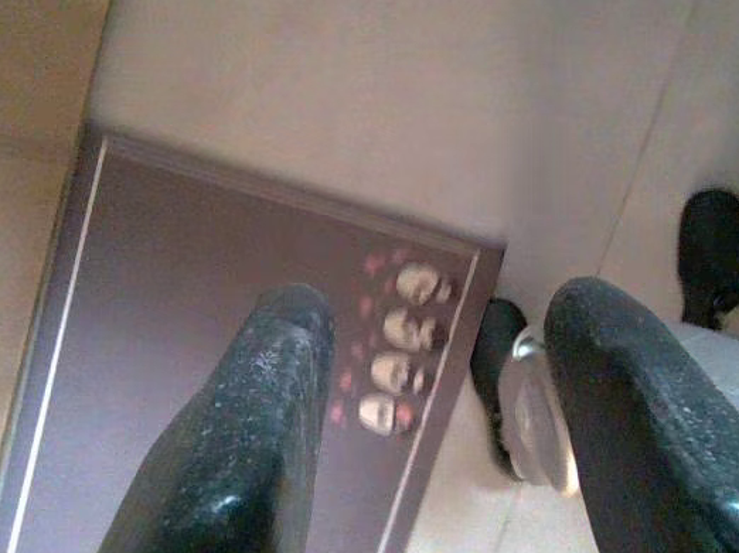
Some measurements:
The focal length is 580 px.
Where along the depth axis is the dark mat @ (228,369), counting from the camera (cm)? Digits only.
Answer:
6.8
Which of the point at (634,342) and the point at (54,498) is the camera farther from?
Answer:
point at (54,498)
